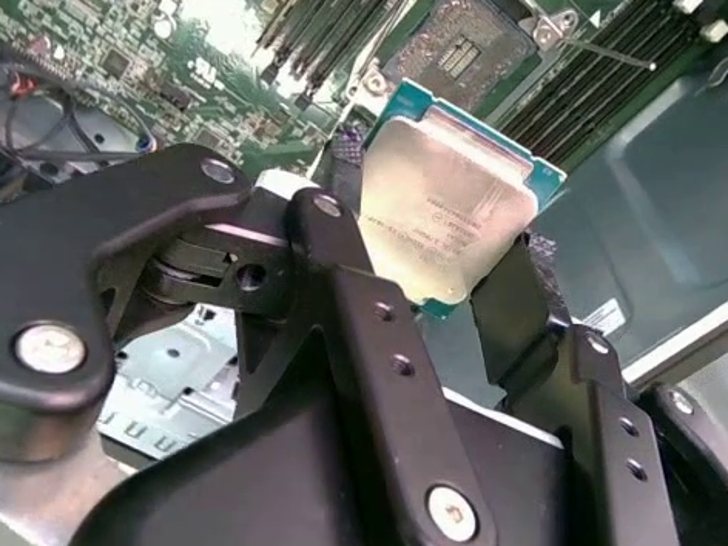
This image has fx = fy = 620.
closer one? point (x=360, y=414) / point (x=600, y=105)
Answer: point (x=360, y=414)
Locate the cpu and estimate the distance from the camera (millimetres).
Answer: (x=449, y=185), 141 mm
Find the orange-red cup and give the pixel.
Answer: not visible
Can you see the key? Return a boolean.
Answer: false
